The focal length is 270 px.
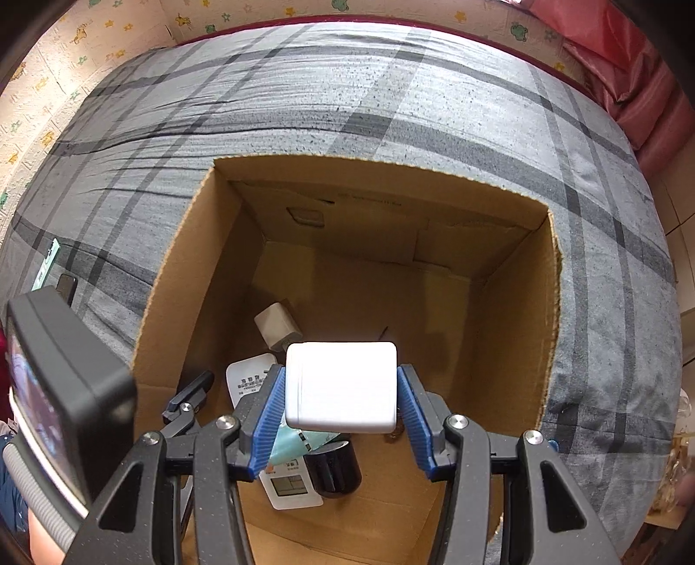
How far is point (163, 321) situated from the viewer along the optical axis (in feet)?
0.45

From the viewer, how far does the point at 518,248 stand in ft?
0.49

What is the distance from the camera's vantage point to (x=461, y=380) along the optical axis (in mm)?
196

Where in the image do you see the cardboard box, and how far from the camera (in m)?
(381, 183), 0.139 m

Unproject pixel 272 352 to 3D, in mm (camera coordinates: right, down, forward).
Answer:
(-59, 43, 218)

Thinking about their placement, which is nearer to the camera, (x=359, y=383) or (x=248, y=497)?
(x=359, y=383)

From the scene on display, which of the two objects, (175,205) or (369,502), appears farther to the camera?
(175,205)

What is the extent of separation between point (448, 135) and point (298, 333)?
30.8cm

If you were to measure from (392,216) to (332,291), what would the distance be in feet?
0.29

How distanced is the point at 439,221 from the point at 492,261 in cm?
6.1

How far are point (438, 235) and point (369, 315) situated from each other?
86mm

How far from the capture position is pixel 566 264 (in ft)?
0.73

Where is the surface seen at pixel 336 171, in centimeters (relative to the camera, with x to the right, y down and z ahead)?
(-0.3, -7.4, 14.0)

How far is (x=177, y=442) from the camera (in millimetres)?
67

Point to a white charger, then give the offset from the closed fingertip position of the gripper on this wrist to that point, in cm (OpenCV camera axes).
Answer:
[340,388], offset (-0.2, 0.1, -1.9)

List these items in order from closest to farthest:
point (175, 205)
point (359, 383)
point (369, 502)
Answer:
point (359, 383) < point (369, 502) < point (175, 205)

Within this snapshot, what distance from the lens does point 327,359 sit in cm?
11.6

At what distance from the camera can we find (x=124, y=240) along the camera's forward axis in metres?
0.27

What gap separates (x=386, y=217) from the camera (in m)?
0.17
